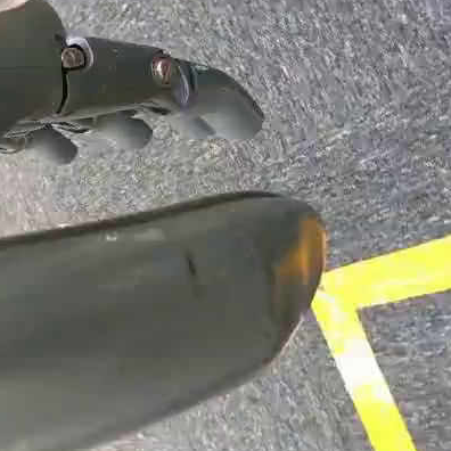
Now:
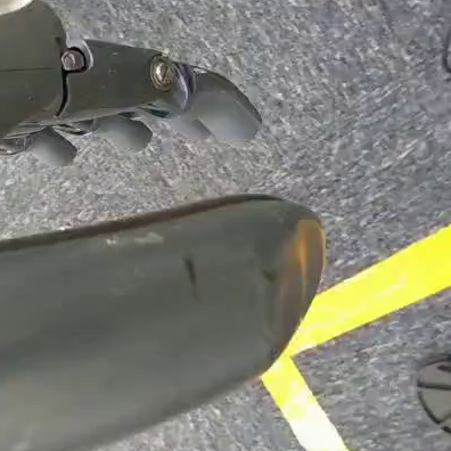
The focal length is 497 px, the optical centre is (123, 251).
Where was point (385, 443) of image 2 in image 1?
[441, 412]
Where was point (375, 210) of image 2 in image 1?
out of view
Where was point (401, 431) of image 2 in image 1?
out of view
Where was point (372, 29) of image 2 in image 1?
out of view
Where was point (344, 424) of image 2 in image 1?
[400, 386]
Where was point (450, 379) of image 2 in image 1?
out of view
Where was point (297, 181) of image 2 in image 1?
[404, 123]
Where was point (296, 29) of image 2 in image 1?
out of view
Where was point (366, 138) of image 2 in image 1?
out of view
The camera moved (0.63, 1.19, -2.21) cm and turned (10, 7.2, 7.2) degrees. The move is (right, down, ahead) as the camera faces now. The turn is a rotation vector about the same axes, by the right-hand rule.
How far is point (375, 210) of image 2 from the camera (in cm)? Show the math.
Same point in image 1: out of view, so can't triangulate
Depth by eye ≈ 56.7 cm
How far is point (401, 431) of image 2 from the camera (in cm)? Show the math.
Same point in image 1: out of view, so can't triangulate
Depth by eye ≈ 61.7 cm
